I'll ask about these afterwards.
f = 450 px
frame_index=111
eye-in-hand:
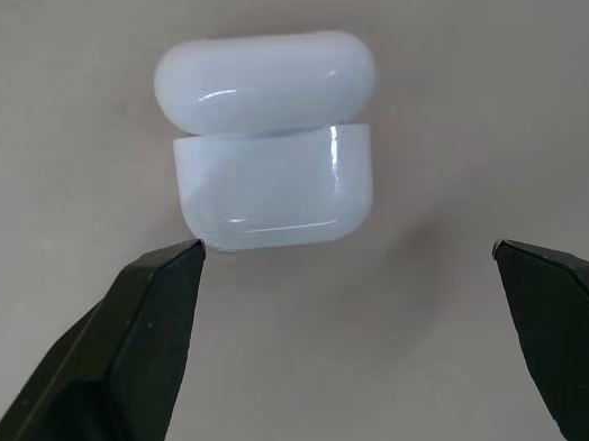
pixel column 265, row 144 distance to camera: 0.097 meters.
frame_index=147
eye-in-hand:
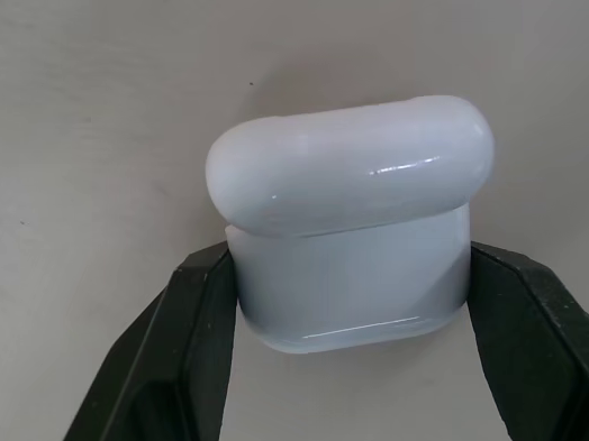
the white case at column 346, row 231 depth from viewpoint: 0.082 meters.
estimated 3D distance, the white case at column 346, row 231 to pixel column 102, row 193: 0.053 meters.
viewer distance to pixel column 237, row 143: 0.073 meters.
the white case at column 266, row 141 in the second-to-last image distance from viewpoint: 0.097 meters.
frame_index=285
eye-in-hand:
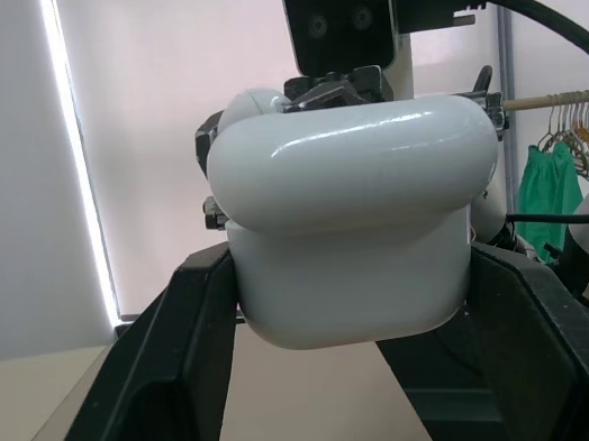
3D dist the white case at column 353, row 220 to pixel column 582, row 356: 0.040 meters.
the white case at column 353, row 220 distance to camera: 0.079 meters.
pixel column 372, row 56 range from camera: 0.174 meters.
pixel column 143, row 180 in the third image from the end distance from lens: 0.112 meters.
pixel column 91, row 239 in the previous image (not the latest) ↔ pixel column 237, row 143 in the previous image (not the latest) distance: 0.047 meters.
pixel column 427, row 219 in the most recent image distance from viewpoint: 0.084 meters.
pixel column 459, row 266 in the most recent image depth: 0.090 meters.
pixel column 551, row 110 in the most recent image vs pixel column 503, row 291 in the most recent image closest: Pixel column 503, row 291 in the most recent image.
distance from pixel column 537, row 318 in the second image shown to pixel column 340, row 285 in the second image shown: 0.035 meters.
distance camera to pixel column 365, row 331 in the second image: 0.090 meters.
